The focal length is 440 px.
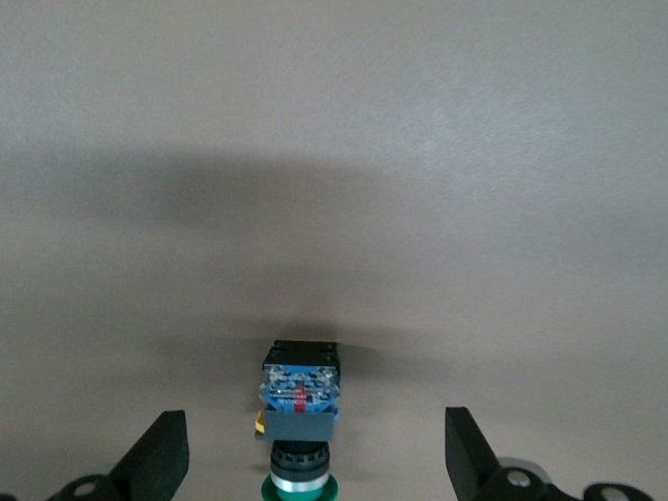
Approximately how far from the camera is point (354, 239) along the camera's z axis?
0.206m

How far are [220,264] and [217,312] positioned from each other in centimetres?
2.4

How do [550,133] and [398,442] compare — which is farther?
[398,442]

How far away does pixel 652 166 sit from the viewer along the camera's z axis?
195 mm

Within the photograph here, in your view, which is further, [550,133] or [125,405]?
[125,405]

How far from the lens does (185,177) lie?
0.203 meters

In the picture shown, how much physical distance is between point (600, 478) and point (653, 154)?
0.170 metres

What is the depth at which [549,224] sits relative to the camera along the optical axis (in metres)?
0.202

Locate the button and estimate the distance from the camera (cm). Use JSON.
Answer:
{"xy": [299, 431], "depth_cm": 19.7}

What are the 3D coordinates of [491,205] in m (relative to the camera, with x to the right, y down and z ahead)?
(0.073, -0.021, 0.201)

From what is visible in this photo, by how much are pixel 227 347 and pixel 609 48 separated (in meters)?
0.222

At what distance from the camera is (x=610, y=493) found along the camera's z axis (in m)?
0.094

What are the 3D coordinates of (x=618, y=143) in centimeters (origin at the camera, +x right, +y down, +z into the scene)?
(12.8, -4.8, 19.3)

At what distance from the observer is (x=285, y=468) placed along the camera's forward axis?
0.201m

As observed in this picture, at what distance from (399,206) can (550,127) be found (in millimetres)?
75

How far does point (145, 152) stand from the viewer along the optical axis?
0.201 m

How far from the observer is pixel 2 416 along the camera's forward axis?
0.230 meters
